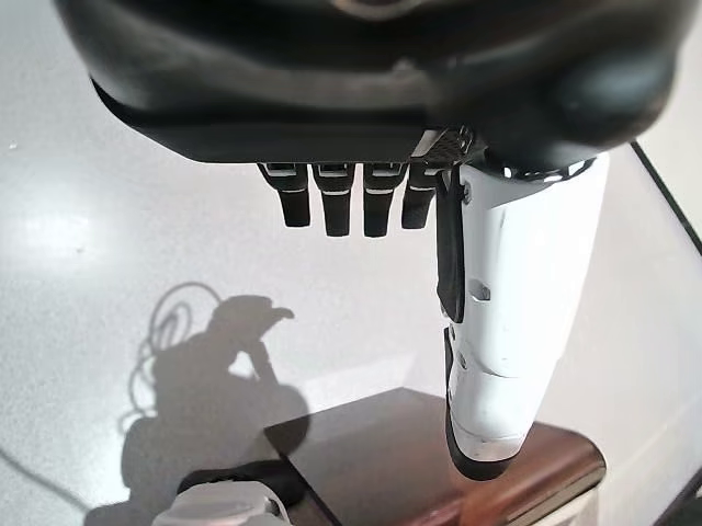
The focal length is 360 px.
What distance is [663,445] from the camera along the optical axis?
3.056ft

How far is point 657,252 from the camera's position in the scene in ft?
3.958

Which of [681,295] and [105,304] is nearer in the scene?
[105,304]

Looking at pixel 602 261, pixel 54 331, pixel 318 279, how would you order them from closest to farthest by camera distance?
pixel 54 331 → pixel 318 279 → pixel 602 261

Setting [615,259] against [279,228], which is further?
[615,259]

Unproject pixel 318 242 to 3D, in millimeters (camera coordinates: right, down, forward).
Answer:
(-82, -28, 696)

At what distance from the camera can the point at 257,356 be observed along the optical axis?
1.923 feet

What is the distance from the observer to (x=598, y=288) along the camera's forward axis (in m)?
1.011

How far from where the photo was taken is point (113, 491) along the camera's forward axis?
462 millimetres

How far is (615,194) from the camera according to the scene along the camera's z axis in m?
1.200

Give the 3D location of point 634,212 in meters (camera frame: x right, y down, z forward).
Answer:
(0.942, -0.155, 1.219)

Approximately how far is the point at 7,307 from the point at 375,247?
580 millimetres

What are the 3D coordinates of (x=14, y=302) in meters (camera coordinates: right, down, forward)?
(-0.468, 0.062, 0.479)

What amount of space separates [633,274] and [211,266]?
1.214 metres

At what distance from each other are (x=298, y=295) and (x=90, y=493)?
1.260 feet

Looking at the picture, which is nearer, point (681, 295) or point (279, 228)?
point (279, 228)

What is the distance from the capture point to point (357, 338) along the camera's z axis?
2.191 ft

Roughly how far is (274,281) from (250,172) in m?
0.218

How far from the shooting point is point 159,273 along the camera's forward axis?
565mm

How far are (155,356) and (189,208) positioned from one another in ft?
0.814

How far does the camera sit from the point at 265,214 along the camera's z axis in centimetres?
67.1

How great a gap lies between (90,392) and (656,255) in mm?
1556

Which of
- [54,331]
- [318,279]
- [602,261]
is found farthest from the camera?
[602,261]
